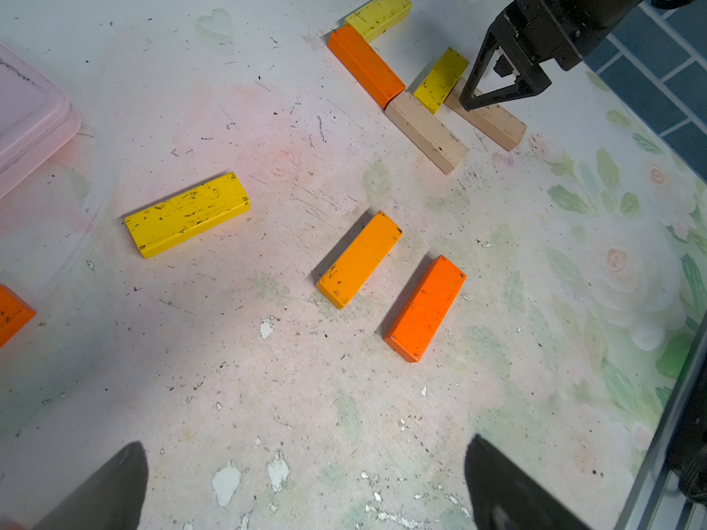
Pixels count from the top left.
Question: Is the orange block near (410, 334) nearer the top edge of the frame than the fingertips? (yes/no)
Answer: Yes.

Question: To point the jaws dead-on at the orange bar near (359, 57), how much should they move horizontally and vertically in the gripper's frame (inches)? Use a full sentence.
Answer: The gripper should go 2 inches to the right and 4 inches up.

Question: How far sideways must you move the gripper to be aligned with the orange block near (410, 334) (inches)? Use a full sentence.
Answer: Measured left/right from the fingertips, the orange block near (410, 334) sits 3 inches to the right.

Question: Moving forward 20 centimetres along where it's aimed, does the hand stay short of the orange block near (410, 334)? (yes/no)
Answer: No.

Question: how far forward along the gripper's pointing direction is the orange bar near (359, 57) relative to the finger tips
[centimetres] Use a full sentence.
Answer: The forward offset of the orange bar near (359, 57) from the gripper's fingertips along the gripper's pointing direction is 31 centimetres.

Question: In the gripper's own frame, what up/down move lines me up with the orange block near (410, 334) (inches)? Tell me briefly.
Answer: Move the gripper 3 inches down.

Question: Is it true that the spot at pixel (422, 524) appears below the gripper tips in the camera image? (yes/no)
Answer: Yes.

